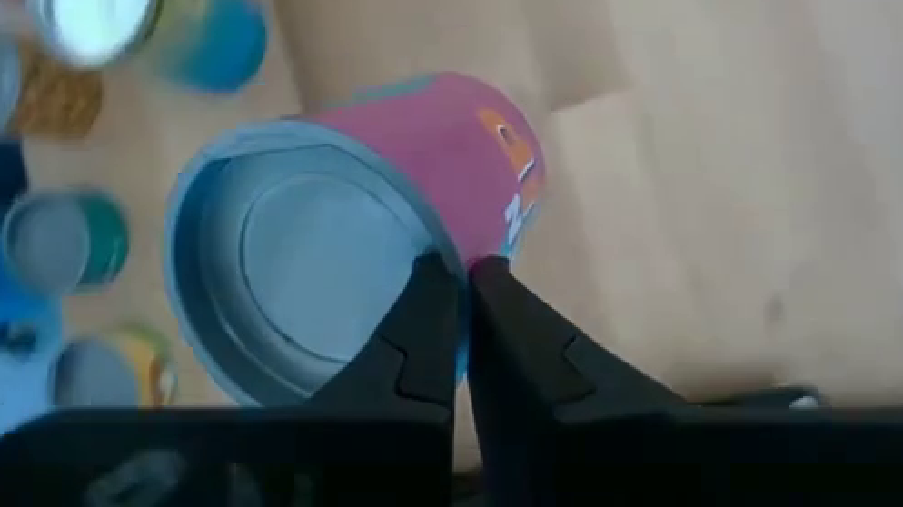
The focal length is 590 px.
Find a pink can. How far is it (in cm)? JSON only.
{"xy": [320, 197], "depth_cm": 11.6}
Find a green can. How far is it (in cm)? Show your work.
Pixel: (66, 226)
Edges: (5, 247), (128, 238)
Size in the image = sqrt((128 - 5)^2 + (247 - 238)^2) = 123 px
True size: about 7.4 cm
Depth = focal length * true size / size in the image = 590 * 7.4 / 123 = 35.5 cm
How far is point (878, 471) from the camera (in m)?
0.034
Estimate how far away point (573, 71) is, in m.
0.333
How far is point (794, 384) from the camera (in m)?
0.302
